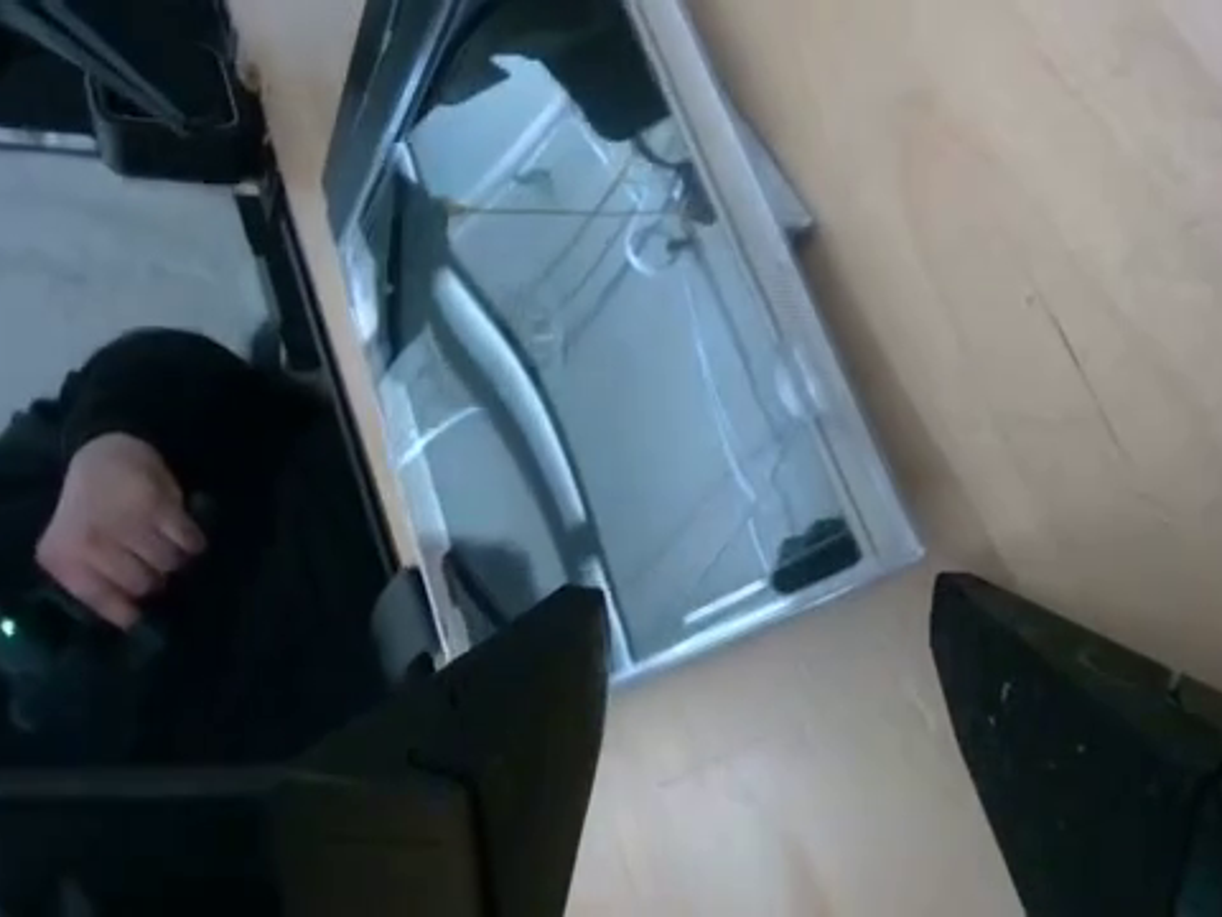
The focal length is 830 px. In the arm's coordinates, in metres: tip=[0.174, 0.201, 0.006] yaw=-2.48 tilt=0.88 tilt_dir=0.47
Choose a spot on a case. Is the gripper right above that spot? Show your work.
Case: at (859, 551)
Going straight down, the gripper lands at: (840, 583)
Offset right in the image ≈ 0.003 m
Offset up in the image ≈ 0.005 m
Image right, in the arm's axes = (cos(yaw), sin(yaw)) = (cos(-2.48), sin(-2.48)) = (-0.789, -0.614)
Image up, in the arm's axes = (-sin(yaw), cos(yaw)) = (0.614, -0.789)
Move = offset right × image right + offset up × image up = 0.003 × (-0.789, -0.614) + 0.005 × (0.614, -0.789) = (0.001, -0.006) m
Goal = tip + move = (0.174, 0.201) + (0.001, -0.006) = (0.175, 0.195) m
Distance to move = √(0.001² + (-0.006)²) = 0.006 m
Lined up (within 0.02 m)? 0.006 < 0.02, so yes
